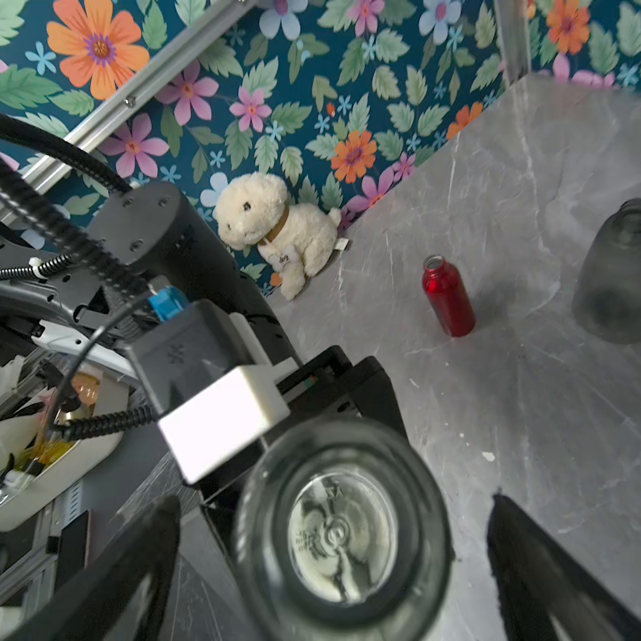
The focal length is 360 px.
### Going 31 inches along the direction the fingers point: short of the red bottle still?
Nope.

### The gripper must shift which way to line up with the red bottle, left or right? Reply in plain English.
For alignment with the red bottle, the direction of travel is right.

